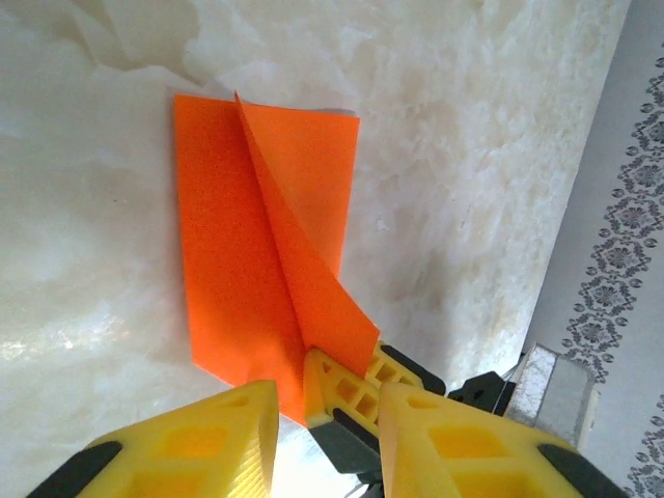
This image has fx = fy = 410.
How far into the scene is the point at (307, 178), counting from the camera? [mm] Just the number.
190
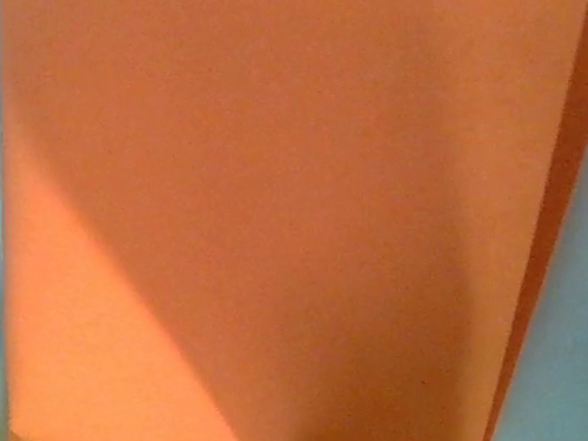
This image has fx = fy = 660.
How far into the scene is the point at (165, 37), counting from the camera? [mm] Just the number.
101
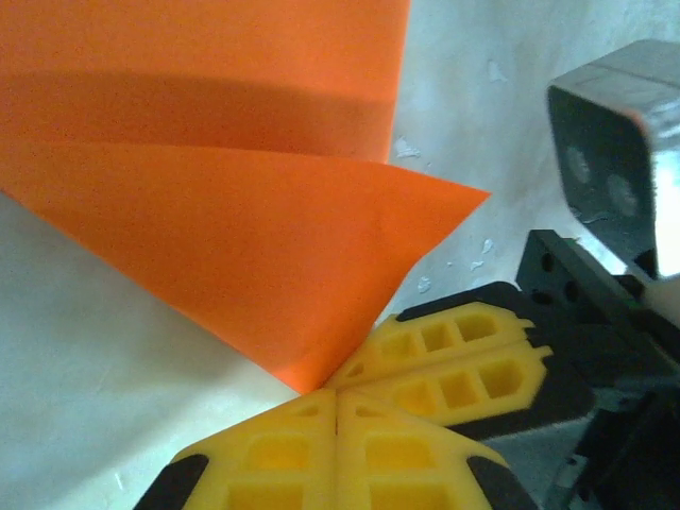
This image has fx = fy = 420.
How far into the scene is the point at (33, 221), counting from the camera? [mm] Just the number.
64
